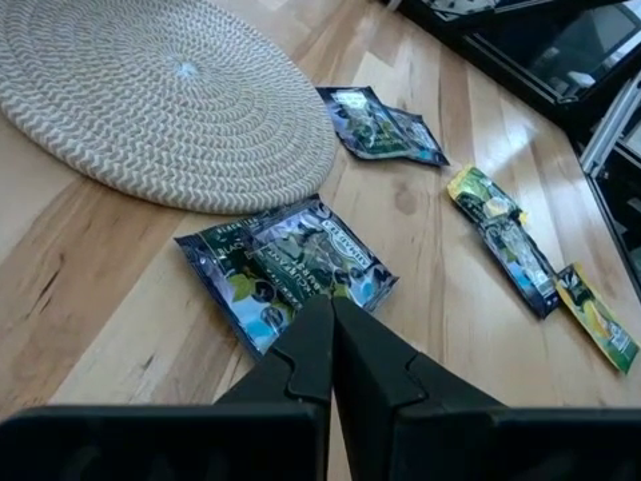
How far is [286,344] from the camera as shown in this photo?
76mm

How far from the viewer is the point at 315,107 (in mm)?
291

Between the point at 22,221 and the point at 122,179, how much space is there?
4.0 centimetres

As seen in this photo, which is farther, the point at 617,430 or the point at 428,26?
the point at 428,26

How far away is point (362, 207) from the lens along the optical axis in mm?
259

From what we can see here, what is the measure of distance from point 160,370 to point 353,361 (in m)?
0.09

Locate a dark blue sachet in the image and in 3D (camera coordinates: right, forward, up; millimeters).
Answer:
(287, 269), at (-15, 188, -13)

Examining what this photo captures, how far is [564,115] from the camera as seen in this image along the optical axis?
62.6cm

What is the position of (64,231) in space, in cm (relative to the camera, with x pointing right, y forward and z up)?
(-9.3, 15.1, 0.3)

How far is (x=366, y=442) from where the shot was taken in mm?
73

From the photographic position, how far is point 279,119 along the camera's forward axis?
26.1cm

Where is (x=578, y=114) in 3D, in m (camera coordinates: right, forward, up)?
(0.358, 0.617, 0.175)

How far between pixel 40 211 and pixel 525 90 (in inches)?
25.22

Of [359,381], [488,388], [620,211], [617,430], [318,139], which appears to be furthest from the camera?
[620,211]

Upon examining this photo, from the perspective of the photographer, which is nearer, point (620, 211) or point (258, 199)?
point (258, 199)

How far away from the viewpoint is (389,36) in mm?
492

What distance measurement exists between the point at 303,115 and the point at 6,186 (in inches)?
6.91

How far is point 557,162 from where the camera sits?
0.53 meters
